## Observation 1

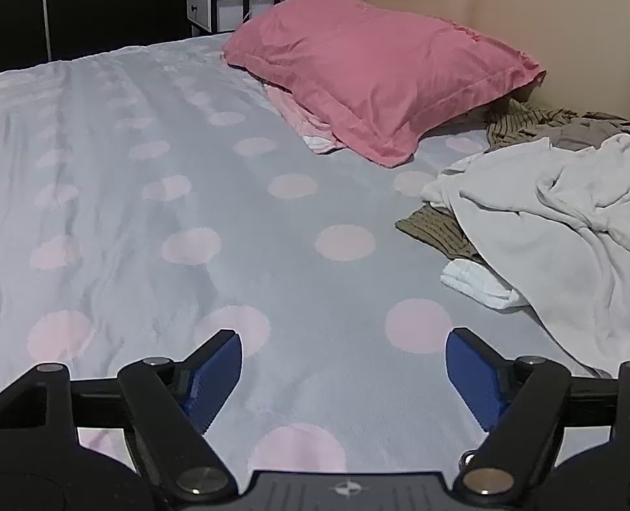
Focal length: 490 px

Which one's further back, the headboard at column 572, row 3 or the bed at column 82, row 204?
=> The headboard
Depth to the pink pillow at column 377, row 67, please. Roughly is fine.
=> 796 mm
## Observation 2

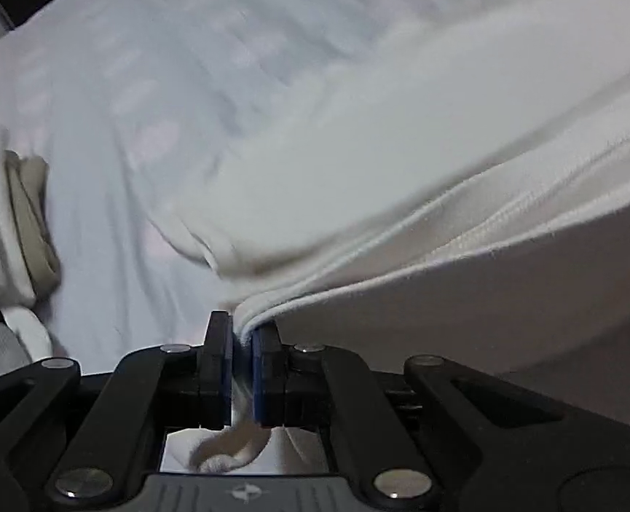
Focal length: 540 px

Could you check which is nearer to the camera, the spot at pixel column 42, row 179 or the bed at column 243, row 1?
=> The spot at pixel column 42, row 179
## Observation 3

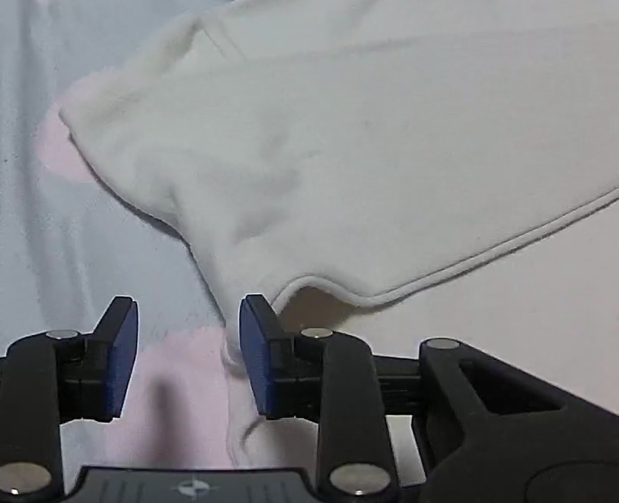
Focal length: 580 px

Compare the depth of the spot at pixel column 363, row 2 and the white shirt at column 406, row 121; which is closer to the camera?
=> The white shirt at column 406, row 121
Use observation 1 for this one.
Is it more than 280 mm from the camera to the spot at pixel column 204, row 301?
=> Yep
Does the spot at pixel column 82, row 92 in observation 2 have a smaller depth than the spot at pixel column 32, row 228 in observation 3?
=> Nope
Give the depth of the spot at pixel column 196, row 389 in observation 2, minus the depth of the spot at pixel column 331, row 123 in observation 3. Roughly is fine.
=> -161 mm
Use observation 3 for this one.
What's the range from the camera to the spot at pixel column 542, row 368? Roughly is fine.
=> 206 mm
